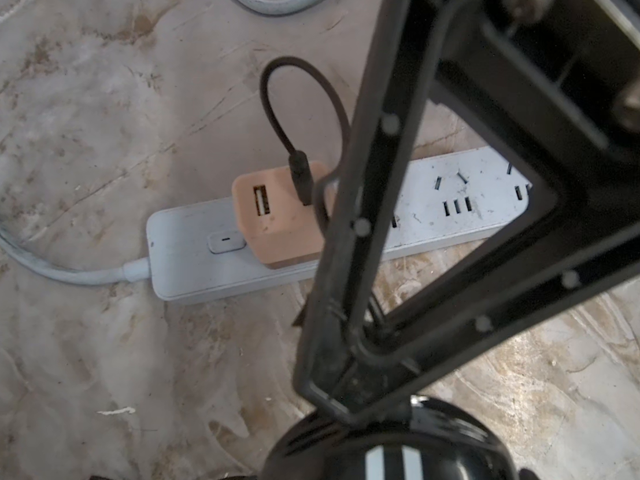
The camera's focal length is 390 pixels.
The camera is separated from the spot at pixel 607,389 by 195 mm.
The camera is separated from the spot at pixel 87,422 by 218 mm.
The camera is separated from the spot at pixel 470,7 by 48 mm.
